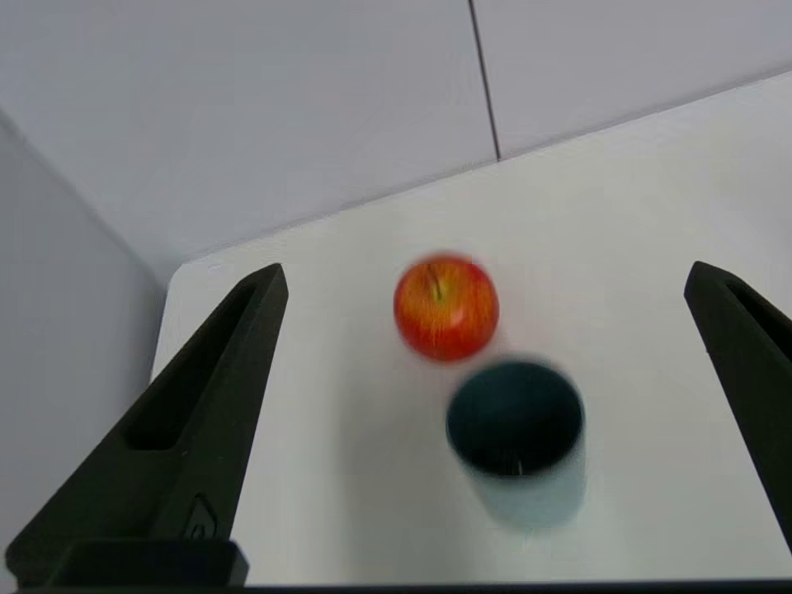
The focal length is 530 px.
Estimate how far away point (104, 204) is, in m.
0.508
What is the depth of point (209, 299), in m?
0.534
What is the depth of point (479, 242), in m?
0.503
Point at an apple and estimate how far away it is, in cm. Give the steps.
Position in the image: (447, 312)
Opposite edges: (429, 257), (462, 358)
Size in the image = √((462 − 429)² + (358 − 257)²) = 106 px
True size ≈ 7.9 cm
Distance = focal length × true size / size in the image = 530 × 7.9 / 106 = 39.5 cm
